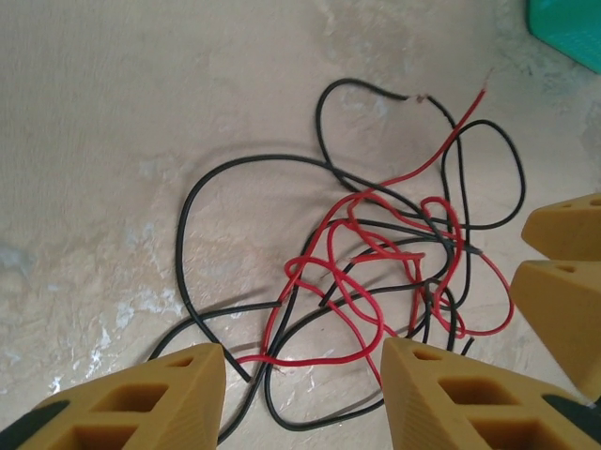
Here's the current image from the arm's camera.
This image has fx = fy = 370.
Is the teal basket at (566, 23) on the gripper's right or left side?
right

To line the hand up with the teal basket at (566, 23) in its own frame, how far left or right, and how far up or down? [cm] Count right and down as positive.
23.9, -9.0

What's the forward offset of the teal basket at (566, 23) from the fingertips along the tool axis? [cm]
30.3

